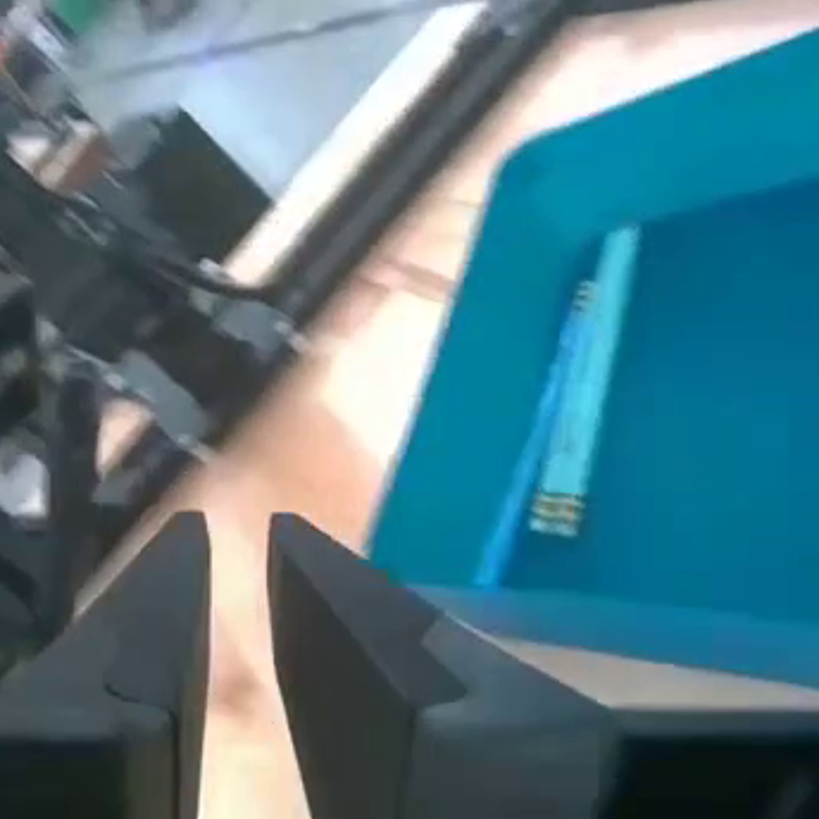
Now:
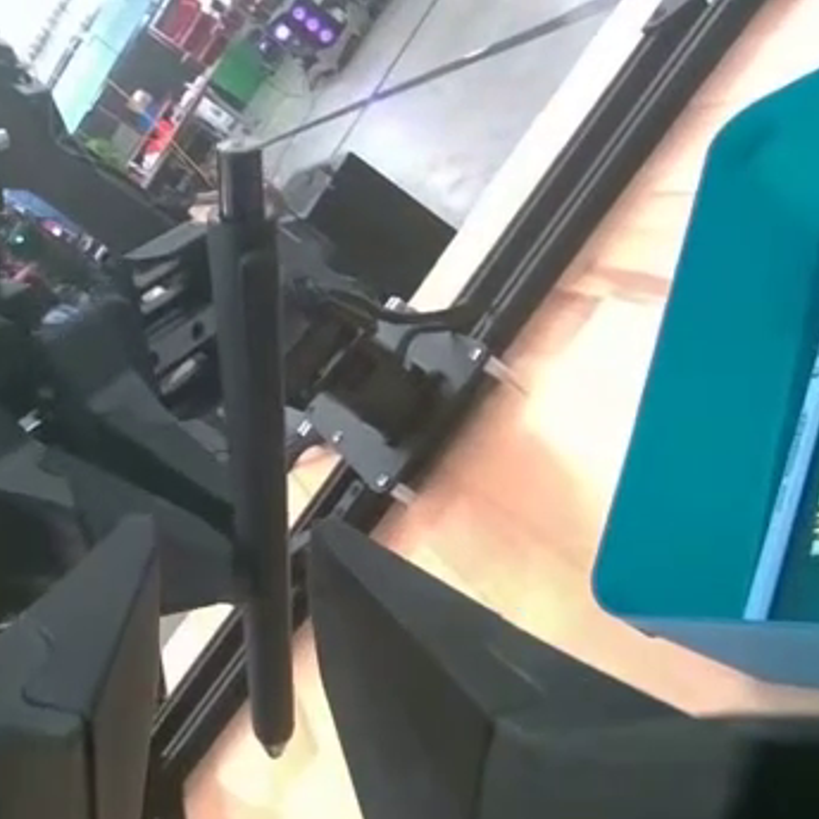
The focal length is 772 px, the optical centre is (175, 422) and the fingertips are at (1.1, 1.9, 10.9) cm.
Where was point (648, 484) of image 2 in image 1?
[424, 470]
